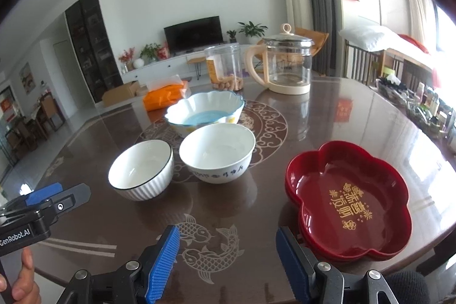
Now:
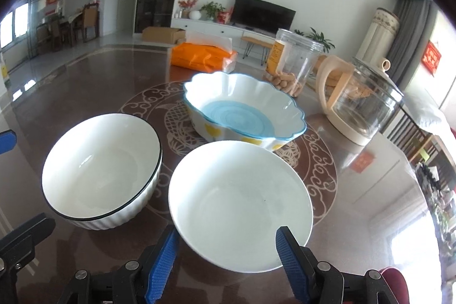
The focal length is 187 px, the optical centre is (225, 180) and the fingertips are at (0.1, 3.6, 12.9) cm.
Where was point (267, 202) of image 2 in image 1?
[236, 149]
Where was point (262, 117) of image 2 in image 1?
[219, 112]
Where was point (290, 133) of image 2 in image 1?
[235, 110]
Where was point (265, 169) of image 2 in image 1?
[226, 132]
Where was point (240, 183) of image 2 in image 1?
[217, 146]
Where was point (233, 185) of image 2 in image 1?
[214, 148]
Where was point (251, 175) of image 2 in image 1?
[220, 139]
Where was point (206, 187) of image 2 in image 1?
[200, 155]
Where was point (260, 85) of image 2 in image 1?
[209, 95]
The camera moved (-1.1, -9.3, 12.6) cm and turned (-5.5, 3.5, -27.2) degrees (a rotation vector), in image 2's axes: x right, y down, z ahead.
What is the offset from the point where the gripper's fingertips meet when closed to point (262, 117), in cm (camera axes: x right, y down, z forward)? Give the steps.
In image 1: (219, 112)
Lens distortion: small
Corrected for the turn = (219, 112) rotated by (5.5, -3.5, 27.2) degrees = (245, 94)
Disparity in y = 94 − 117 = -23 px
Pixels from centre = 94 − 180 = -86 px
Depth = (focal length × move down − pixels from centre × move ahead) ÷ disparity = (187 × (-9.3) − (-86) × 12.6) ÷ (-23) = (-1739.1 − (-1083.6)) ÷ (-23) = -655.5 ÷ (-23) = 28.5 cm
Right of the camera ≈ 6.1 cm
Down from the camera ≈ -10.0 cm
From the fingertips = (right, down, depth) − fingertips = (6.1, -10.0, 28.5) − (0.1, 3.6, 12.9) = (6.0, -13.6, 15.6) cm
Is that point where the fingertips would close? no
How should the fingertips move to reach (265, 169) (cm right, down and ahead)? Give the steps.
In image 1: (226, 132)
Lens distortion: small
Corrected for the turn = (226, 132) rotated by (5.5, -3.5, 27.2) degrees = (242, 116)
Disparity in y = 116 − 169 = -53 px
Pixels from centre = 116 − 180 = -64 px
Depth = (focal length × move down − pixels from centre × move ahead) ÷ disparity = (187 × (-9.3) − (-64) × 12.6) ÷ (-53) = (-1739.1 − (-806.4)) ÷ (-53) = -932.7 ÷ (-53) = 17.6 cm
Right of the camera = (x − centre x) × depth ÷ focal length = (265 − 225) × 17.6 ÷ 187 = 3.8 cm
Down from the camera = (y − centre y) × depth ÷ focal length = (169 − 180) × 17.6 ÷ 187 = -1.0 cm
From the fingertips = (right, down, depth) − fingertips = (3.8, -1.0, 17.6) − (0.1, 3.6, 12.9) = (3.7, -4.6, 4.7) cm
Is that point where the fingertips would close? no
